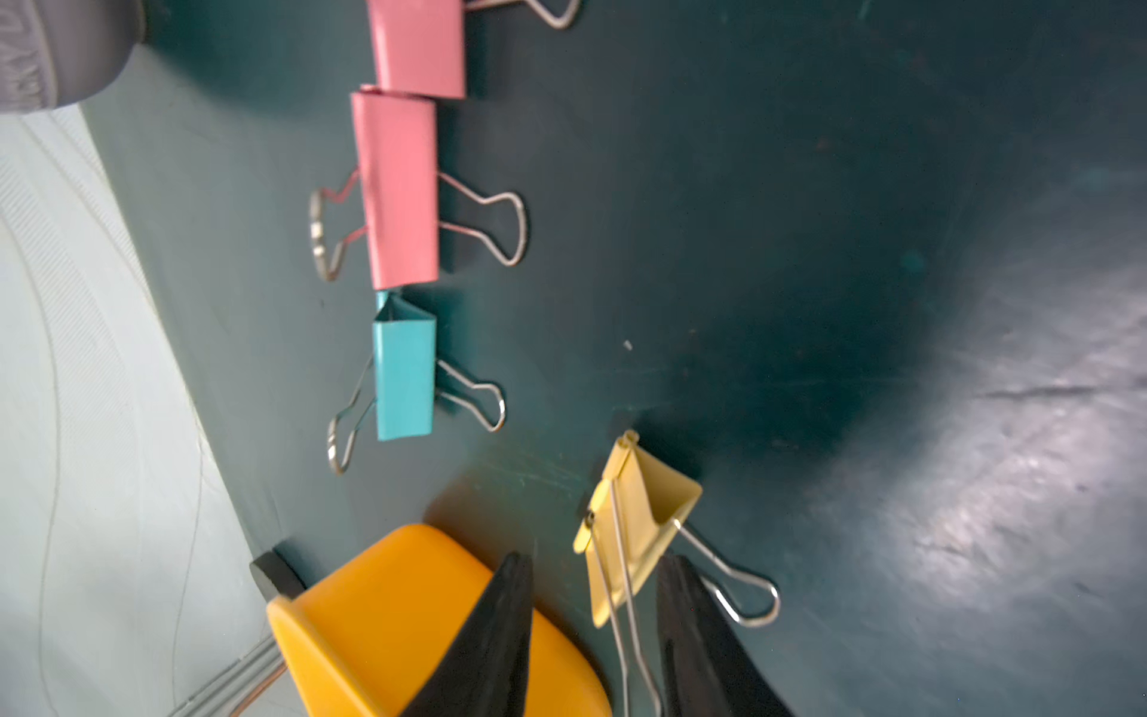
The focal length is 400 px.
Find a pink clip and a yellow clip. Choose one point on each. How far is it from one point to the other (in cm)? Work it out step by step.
Pink clip: pixel (416, 28), depth ~ 9.8 cm
Yellow clip: pixel (659, 494), depth ~ 10.5 cm
Gap in the image plane ~ 12.4 cm
Depth gap = 10.5 - 9.8 = 0.7 cm
Straight-line distance = sqrt(gap in the image plane**2 + depth gap**2) = sqrt(12.4**2 + 0.7**2) = 12.4 cm
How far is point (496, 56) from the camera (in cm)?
10.3
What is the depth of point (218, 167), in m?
0.21
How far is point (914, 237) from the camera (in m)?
0.07
